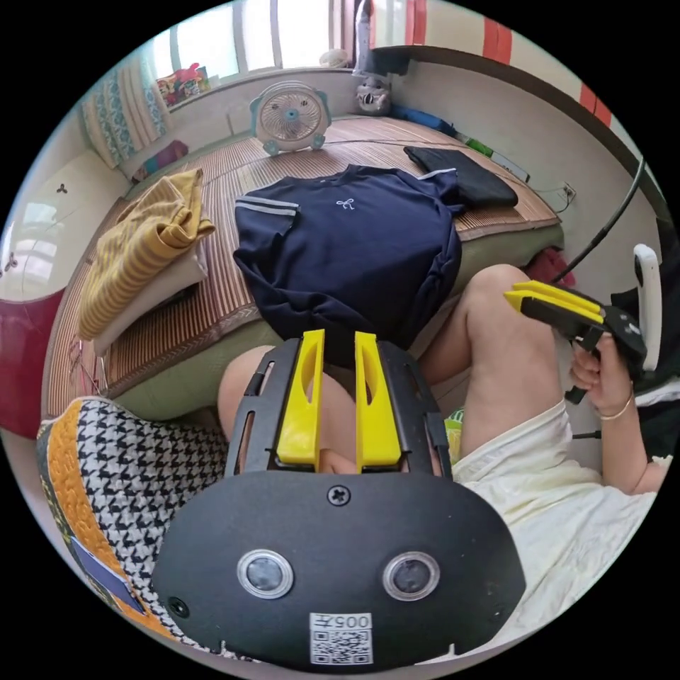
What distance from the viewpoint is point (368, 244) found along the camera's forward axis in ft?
1.07

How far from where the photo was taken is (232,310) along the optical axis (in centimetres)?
27.9

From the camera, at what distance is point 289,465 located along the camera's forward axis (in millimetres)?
62

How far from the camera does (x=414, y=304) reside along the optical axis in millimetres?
326

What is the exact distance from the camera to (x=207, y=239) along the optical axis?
0.34 meters

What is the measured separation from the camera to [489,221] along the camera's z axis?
0.37 meters

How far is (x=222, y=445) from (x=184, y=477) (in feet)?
0.53

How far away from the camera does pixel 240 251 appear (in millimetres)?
290

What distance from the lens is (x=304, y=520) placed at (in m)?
0.04

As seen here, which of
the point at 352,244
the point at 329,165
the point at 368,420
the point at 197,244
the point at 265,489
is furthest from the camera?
the point at 329,165

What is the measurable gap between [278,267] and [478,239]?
437 millimetres

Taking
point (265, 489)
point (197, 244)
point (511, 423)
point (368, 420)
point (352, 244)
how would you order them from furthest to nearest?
point (352, 244) → point (197, 244) → point (511, 423) → point (368, 420) → point (265, 489)

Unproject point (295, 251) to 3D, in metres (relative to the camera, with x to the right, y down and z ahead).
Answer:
(-0.078, -0.156, 0.314)

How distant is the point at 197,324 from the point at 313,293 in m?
0.20

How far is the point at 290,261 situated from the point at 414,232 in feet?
0.80

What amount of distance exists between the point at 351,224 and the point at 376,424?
1.239 feet

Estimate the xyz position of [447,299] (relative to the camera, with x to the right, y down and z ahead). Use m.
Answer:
(0.207, -0.085, 0.353)

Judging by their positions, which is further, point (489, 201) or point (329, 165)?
point (329, 165)

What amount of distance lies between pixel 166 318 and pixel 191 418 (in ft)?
0.77

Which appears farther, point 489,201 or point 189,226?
point 489,201

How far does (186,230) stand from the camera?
8.29 inches

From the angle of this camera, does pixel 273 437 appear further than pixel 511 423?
No

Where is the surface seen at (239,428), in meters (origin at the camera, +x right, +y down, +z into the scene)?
(-0.040, 0.034, 0.068)
